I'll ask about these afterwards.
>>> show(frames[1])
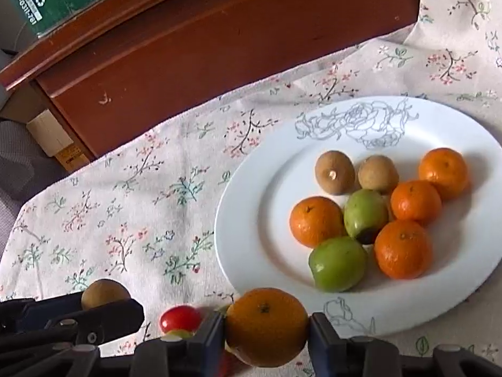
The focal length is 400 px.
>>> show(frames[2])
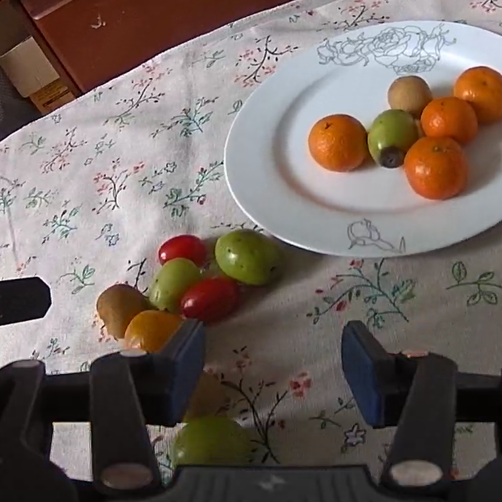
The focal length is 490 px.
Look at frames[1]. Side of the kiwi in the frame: right.
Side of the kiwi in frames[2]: right.
